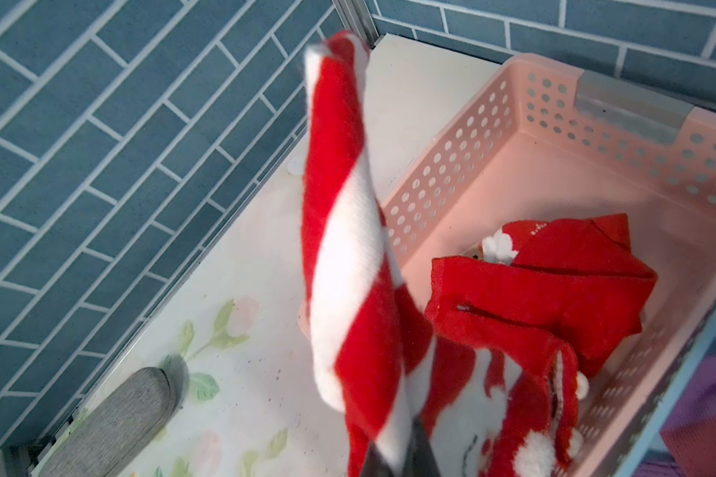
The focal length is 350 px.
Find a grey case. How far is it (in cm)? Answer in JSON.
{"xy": [110, 429], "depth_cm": 36.3}
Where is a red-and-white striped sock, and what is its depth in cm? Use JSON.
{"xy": [345, 243], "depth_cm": 7.1}
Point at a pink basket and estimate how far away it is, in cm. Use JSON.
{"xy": [590, 124], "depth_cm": 30.7}
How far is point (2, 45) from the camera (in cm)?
30.1
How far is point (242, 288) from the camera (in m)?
0.425
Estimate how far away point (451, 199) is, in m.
0.354
